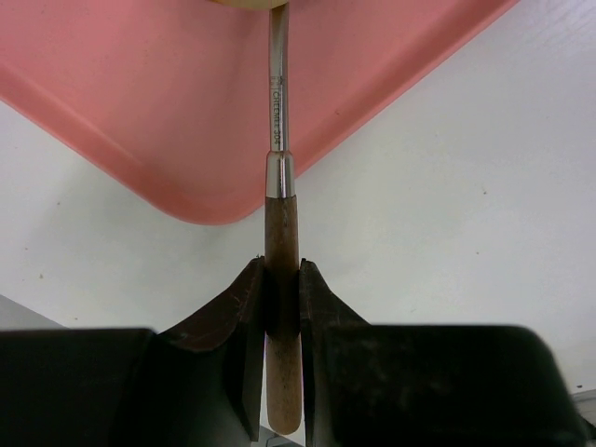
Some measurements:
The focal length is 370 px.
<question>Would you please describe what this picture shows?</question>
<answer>A black gripper holds a utensil with a wooden handle and a metal shaft over a pink, tray-like object on a white surface.</answer>
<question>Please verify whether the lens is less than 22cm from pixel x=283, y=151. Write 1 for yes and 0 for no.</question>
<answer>1</answer>
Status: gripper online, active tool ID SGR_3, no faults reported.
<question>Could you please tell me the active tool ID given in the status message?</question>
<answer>SGR_3</answer>
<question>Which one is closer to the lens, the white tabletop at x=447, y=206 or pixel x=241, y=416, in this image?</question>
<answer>Pixel x=241, y=416.</answer>
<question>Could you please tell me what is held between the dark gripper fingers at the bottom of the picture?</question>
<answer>A utensil's wooden handle</answer>
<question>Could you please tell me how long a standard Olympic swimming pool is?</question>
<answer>A standard Olympic swimming pool is 50 metres long.</answer>
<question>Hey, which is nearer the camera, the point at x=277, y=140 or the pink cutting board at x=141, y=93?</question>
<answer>The point at x=277, y=140.</answer>
